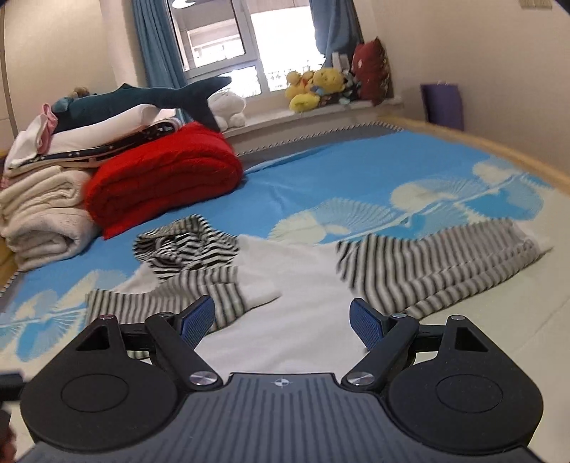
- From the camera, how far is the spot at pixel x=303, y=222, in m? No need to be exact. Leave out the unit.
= 0.60
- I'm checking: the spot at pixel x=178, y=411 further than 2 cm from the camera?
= yes
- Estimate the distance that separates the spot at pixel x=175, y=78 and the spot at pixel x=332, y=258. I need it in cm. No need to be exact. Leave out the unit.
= 190
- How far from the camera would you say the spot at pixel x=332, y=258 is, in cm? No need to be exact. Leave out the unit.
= 46
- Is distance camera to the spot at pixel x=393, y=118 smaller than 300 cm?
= yes
